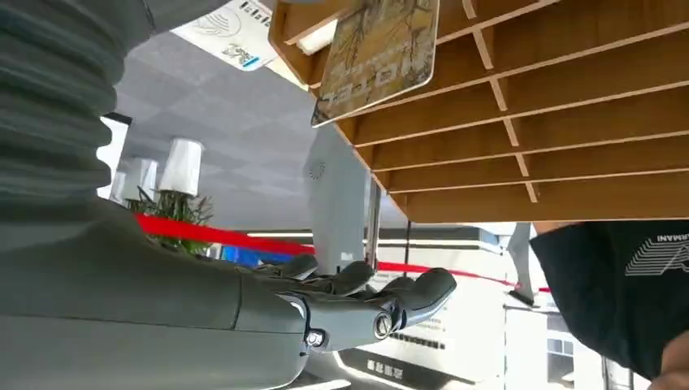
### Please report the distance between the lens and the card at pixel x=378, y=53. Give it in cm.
About 13.6 cm

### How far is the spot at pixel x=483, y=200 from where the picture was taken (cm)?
About 25.2 cm

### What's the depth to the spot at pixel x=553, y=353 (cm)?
About 510.5 cm

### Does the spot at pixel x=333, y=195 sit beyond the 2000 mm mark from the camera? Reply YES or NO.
NO

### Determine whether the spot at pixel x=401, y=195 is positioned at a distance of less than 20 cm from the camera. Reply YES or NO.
NO

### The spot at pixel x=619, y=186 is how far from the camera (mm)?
About 205 mm

